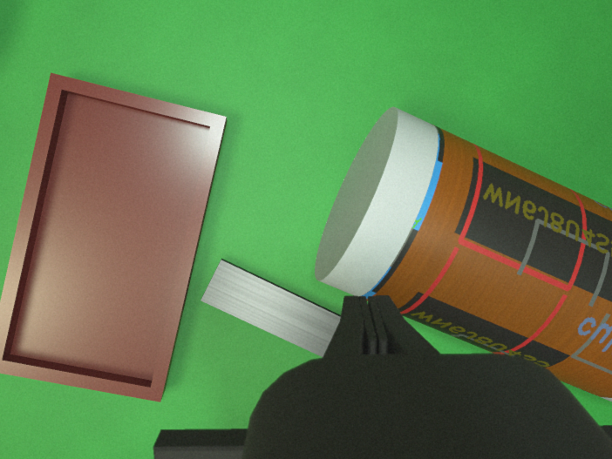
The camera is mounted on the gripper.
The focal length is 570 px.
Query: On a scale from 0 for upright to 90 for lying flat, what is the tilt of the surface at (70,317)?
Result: 90 deg
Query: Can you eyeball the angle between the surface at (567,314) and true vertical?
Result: 73 deg
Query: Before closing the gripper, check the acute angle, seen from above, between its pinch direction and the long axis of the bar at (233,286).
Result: 27 deg
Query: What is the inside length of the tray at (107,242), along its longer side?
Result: 10.5 cm
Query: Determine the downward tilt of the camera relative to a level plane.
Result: 83 deg
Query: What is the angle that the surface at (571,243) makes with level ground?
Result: 18 deg
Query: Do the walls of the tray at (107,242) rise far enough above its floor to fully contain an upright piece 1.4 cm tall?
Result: No
